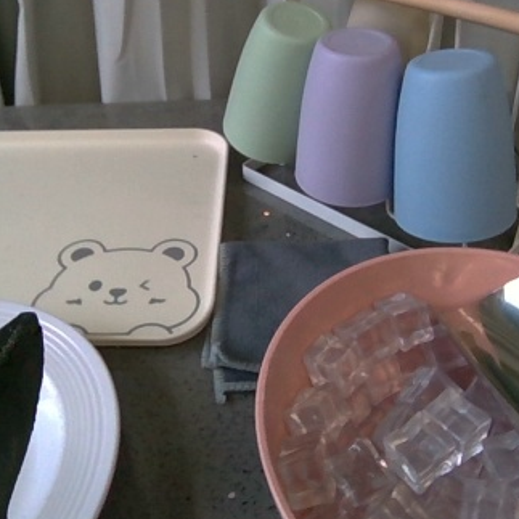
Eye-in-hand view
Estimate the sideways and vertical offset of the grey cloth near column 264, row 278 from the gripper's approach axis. left 0.1in, down 7.8in
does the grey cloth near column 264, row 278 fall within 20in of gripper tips yes
